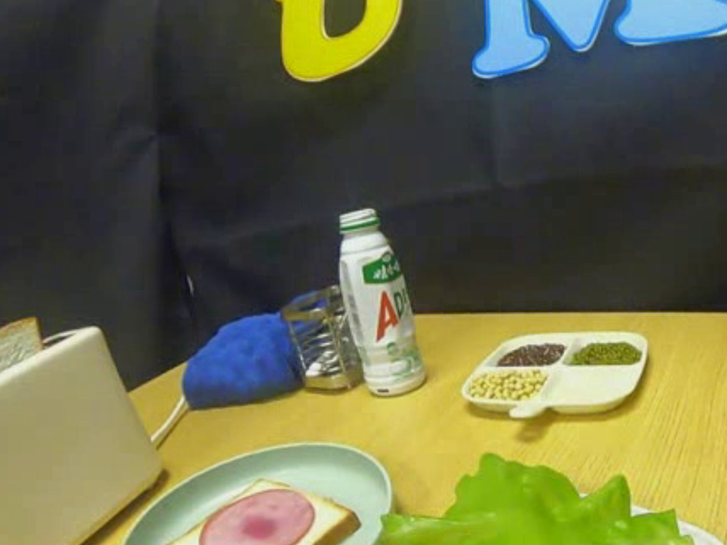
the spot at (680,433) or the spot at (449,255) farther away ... the spot at (449,255)
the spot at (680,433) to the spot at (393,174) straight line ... 24 inches
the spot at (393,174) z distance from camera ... 33 inches
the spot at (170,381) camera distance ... 33 inches
